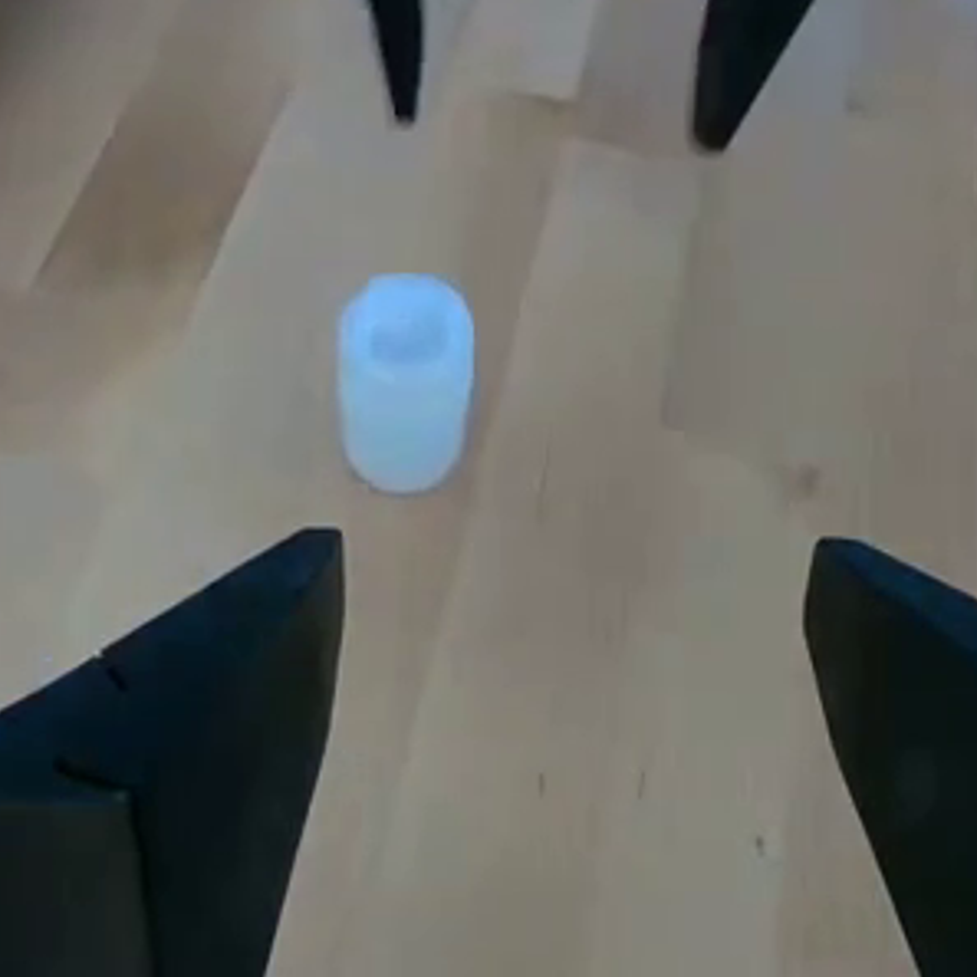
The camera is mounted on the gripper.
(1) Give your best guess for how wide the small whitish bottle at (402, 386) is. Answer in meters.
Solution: 0.032 m
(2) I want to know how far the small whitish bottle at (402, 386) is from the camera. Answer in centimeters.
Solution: 24.5 cm
